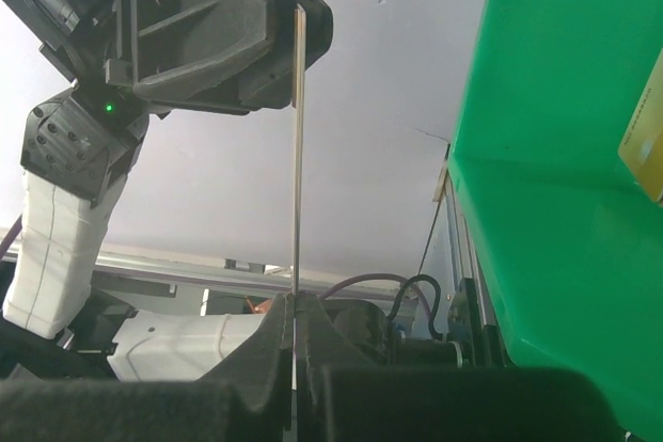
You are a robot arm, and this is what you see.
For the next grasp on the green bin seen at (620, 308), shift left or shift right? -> I'd say right.
